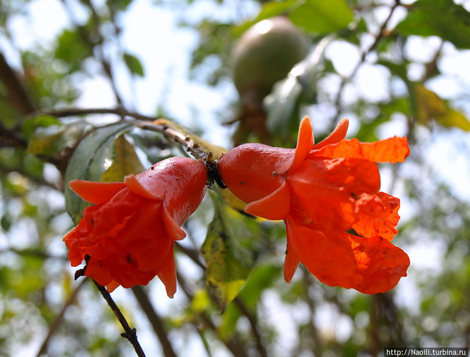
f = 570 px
Does the spot at (247, 47) lie beyond 76 cm of the camera? -> no
If you measured from the camera, would the pomegranate flower near (326, 204) or the green leaf near (224, 257) be closer? -> pomegranate flower
What distance is there between the green fruit near (267, 56) and the pomegranate flower near (326, 204) (centimeters)? -> 17.8
Is the crumpled petal near (349, 258) more than 30 cm from where the picture was taken? -> no
Does the gap between the lens and the green fruit near (267, 56) exceed 50 cm? -> no
Is the spot at (124, 214) more than 20 cm from where the picture was taken? -> no
What's the camera's distance to the spot at (77, 236) (centimeters)? -> 15.2
What's the as-the-crow-flies distance from the green leaf near (224, 257) to the crumpled petal near (349, 258) (centimeters)? -> 7.1
